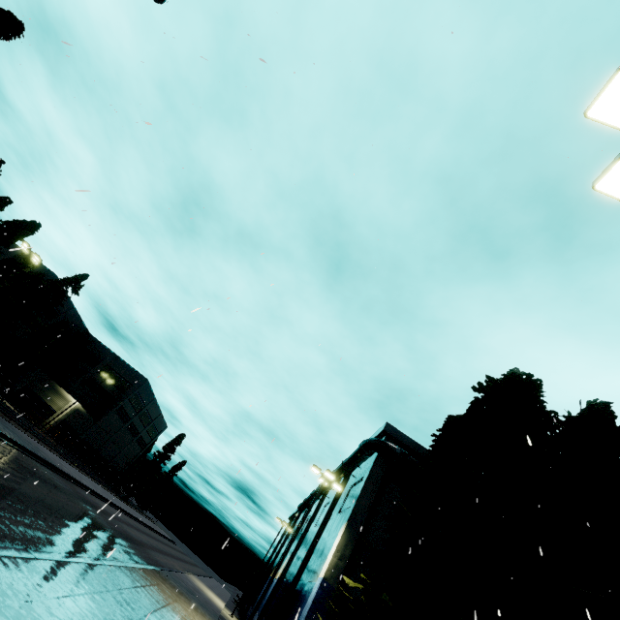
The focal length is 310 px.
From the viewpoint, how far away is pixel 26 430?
2772 cm

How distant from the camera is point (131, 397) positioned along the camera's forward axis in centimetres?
5650

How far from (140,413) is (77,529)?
2078 inches

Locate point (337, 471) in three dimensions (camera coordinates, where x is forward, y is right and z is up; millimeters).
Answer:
(29953, 2668, -15585)

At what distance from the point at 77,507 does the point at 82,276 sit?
28.5 metres

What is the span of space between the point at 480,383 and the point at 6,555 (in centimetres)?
1615

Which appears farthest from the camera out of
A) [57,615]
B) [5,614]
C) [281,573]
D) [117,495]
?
[117,495]

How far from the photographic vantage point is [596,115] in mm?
5008

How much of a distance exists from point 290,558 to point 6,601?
3660 cm

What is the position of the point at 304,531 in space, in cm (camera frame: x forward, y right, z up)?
(3600, -62, -2571)

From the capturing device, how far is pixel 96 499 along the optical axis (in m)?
30.1

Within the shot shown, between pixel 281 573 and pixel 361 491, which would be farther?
pixel 281 573

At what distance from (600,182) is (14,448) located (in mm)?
29845

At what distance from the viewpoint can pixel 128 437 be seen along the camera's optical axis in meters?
62.9

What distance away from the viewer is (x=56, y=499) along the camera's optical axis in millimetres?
16812

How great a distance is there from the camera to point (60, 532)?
1237cm

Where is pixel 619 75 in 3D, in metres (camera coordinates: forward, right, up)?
(4.65, 4.64, 3.52)

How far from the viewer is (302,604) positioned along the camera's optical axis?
2053 cm

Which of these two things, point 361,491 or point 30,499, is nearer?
point 30,499

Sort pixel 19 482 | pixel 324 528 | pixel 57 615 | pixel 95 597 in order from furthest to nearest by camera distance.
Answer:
pixel 324 528
pixel 19 482
pixel 95 597
pixel 57 615

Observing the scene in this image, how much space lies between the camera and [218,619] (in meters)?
24.6

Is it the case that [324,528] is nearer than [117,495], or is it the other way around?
[324,528]

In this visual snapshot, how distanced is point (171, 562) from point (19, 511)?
32.5 m
